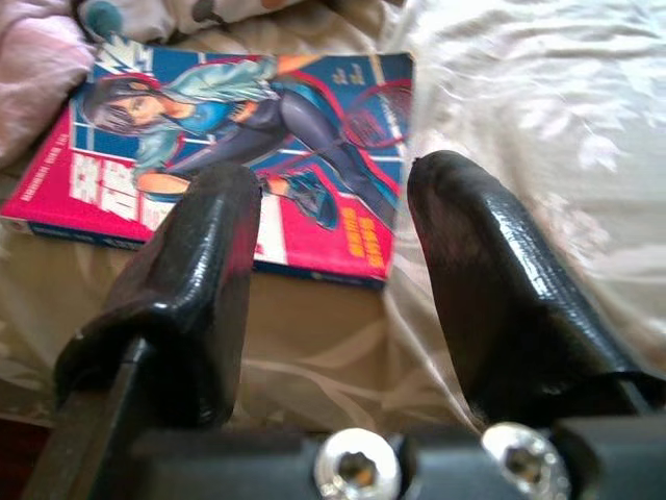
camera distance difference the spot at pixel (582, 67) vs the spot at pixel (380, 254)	81 millimeters
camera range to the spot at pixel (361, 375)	208 millimeters
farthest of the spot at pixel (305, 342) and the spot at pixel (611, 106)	The spot at pixel (611, 106)
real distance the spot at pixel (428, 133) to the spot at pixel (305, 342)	147 millimeters
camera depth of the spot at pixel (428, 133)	256 millimeters
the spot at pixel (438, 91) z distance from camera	275 millimeters
